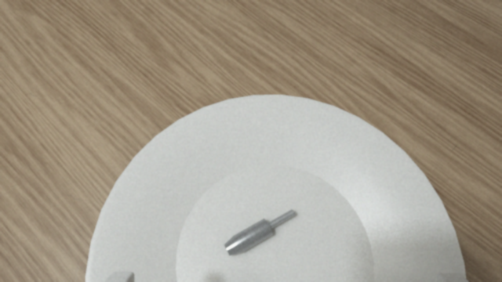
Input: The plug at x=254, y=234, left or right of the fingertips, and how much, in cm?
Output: Left: 1.0 cm.
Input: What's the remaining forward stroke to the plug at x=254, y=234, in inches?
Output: 3.0 in.
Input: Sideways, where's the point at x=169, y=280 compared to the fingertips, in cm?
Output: Left: 5.8 cm.
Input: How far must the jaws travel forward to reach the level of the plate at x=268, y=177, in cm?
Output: 10.6 cm.
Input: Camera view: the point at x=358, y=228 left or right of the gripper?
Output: Right.
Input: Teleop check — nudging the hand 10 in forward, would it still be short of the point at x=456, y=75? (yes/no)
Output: No.
